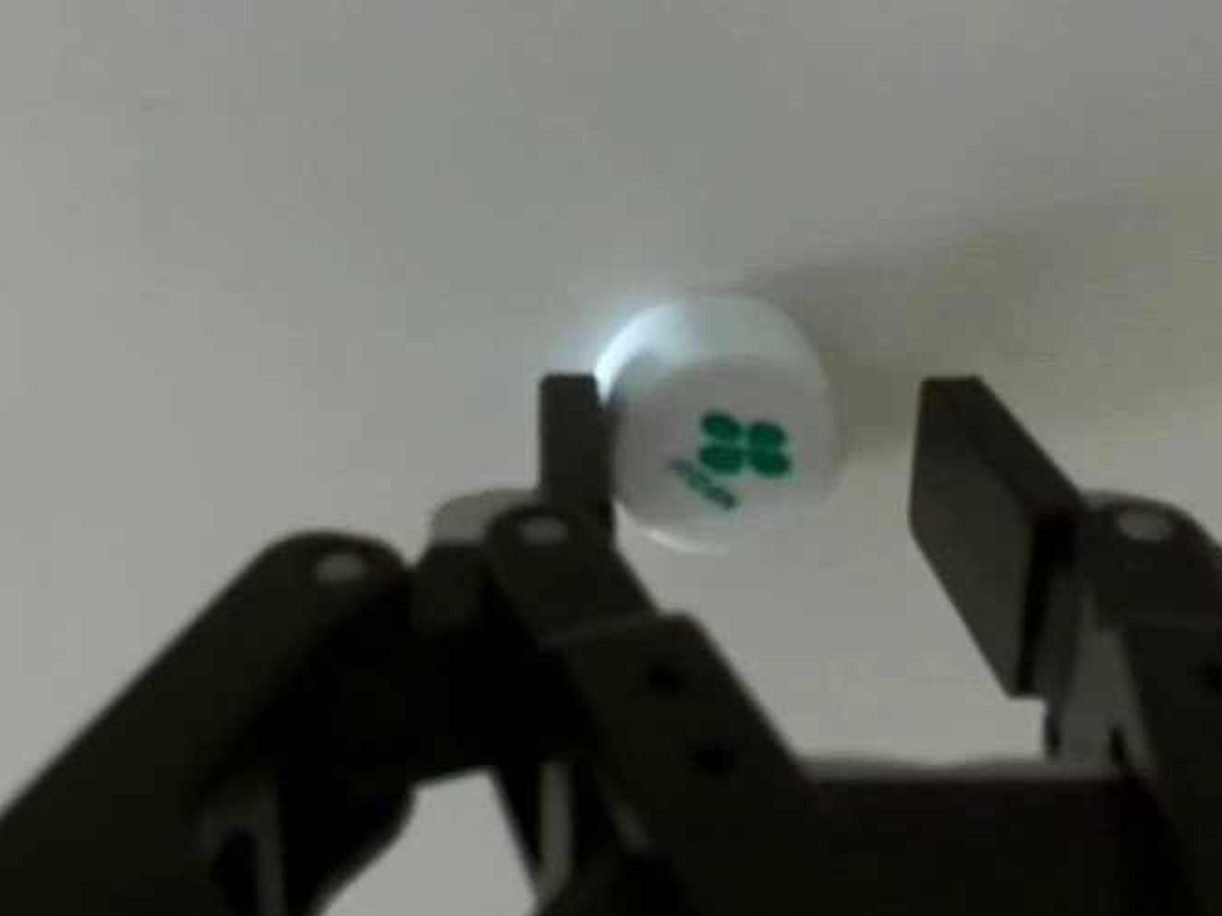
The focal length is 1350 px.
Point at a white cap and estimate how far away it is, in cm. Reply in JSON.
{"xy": [708, 369], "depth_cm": 16.1}
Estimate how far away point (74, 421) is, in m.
0.176
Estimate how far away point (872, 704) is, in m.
0.206
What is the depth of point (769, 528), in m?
0.171
